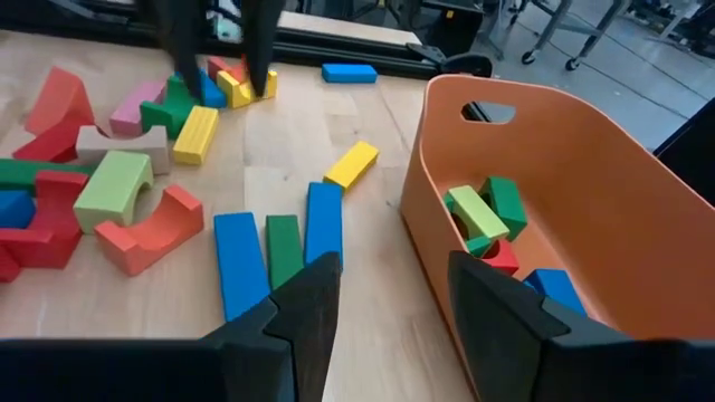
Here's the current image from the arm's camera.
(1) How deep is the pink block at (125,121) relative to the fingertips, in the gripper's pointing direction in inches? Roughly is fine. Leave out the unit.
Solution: 9
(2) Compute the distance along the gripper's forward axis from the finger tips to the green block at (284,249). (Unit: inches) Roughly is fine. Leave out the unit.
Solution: 6
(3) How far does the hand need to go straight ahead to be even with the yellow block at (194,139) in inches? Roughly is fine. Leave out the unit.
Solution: 9
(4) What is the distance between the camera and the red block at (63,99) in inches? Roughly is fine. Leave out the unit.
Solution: 12
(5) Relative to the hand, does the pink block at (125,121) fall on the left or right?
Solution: left
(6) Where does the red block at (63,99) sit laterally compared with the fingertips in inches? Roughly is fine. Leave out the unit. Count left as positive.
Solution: 10
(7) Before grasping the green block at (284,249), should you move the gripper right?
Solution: no
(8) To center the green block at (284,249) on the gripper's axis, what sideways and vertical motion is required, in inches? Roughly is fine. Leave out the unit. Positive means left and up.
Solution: 3, -3
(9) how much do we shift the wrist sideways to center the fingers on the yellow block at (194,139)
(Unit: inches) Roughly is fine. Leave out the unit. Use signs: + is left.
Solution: 6
